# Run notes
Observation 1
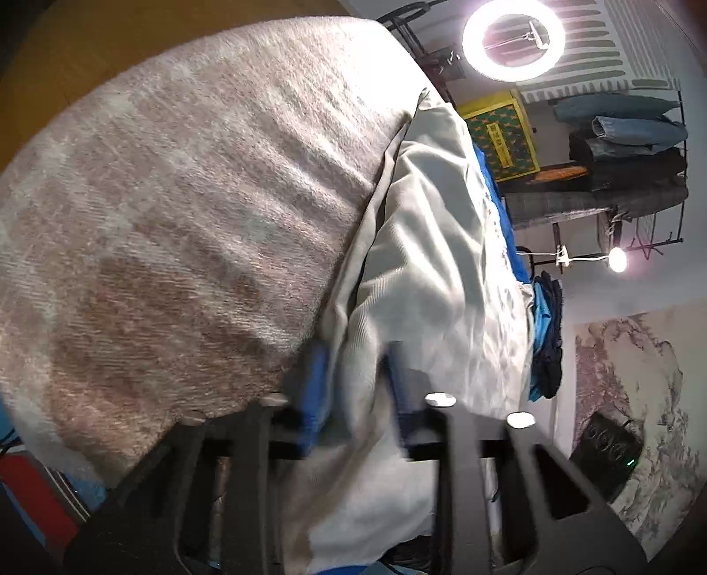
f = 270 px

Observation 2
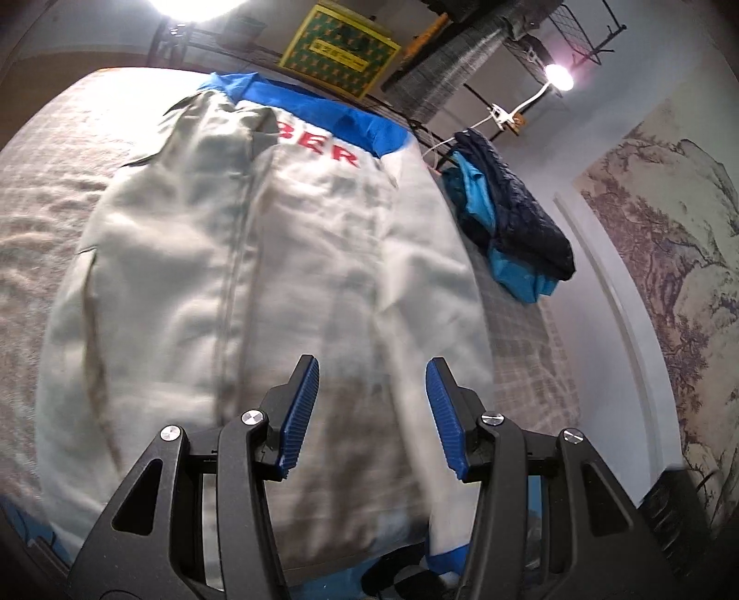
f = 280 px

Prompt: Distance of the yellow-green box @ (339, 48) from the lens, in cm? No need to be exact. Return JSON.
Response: {"value_cm": 71}

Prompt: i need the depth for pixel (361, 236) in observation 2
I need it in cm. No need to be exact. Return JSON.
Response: {"value_cm": 33}

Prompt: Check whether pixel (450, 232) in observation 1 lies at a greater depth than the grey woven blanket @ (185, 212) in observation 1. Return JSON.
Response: {"value": true}

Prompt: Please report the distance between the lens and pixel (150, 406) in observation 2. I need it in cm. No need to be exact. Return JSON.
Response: {"value_cm": 12}

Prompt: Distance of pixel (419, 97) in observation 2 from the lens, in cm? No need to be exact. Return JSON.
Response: {"value_cm": 80}

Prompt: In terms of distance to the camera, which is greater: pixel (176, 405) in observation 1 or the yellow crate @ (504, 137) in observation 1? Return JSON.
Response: {"value": "yellow crate @ (504, 137) in observation 1"}

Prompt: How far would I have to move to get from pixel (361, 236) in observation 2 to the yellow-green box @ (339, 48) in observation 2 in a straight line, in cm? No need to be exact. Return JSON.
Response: {"value_cm": 87}

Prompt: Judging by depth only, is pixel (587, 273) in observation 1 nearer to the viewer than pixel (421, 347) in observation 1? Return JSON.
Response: {"value": false}

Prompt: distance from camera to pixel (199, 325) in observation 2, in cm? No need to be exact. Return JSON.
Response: {"value_cm": 16}

